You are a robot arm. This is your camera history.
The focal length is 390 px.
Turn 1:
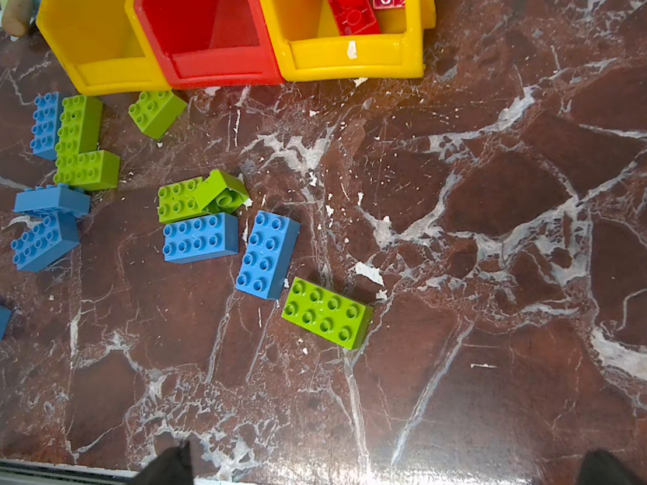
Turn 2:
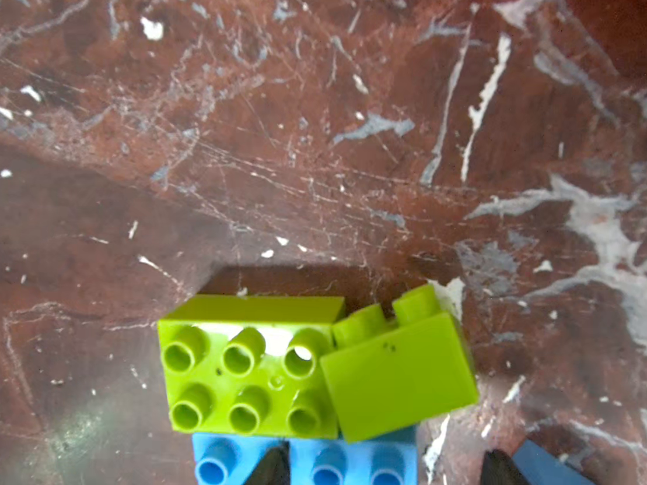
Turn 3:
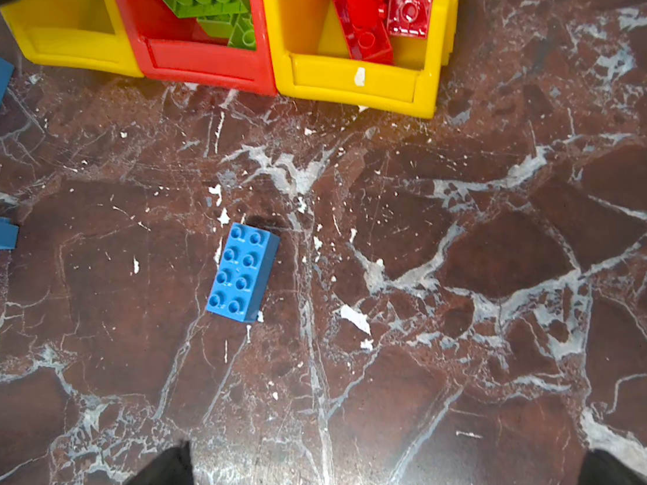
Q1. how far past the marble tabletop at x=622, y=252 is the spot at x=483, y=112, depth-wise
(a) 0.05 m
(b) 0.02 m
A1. (a)

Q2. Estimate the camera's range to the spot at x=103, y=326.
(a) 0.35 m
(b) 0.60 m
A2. (a)

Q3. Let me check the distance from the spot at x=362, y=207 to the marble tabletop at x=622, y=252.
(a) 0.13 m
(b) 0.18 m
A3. (b)

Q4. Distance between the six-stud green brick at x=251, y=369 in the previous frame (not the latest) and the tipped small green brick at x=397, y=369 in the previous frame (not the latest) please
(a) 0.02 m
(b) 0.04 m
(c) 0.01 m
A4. (b)

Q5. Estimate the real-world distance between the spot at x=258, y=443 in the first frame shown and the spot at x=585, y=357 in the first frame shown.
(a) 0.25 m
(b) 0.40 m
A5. (a)

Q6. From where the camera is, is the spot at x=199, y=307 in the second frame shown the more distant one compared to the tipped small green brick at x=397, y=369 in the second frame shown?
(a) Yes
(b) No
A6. (a)

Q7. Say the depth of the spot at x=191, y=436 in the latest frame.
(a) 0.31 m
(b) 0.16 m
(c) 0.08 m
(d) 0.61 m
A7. (a)

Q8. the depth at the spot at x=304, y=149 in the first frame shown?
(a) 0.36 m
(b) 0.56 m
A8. (a)

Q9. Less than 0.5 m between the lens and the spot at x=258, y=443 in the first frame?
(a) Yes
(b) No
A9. (a)

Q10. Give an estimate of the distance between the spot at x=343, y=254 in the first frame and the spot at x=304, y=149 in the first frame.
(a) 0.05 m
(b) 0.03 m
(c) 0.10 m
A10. (c)

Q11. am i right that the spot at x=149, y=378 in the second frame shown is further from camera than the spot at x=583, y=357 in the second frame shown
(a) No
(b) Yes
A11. (b)

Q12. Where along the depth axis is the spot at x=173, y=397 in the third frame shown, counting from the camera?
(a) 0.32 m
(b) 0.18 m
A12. (a)

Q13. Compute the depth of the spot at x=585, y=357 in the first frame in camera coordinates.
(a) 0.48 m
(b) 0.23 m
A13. (b)

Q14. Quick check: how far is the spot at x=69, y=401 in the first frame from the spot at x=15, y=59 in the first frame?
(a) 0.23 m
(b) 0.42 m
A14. (b)

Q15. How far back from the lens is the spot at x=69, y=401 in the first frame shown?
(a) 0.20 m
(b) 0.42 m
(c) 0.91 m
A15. (b)

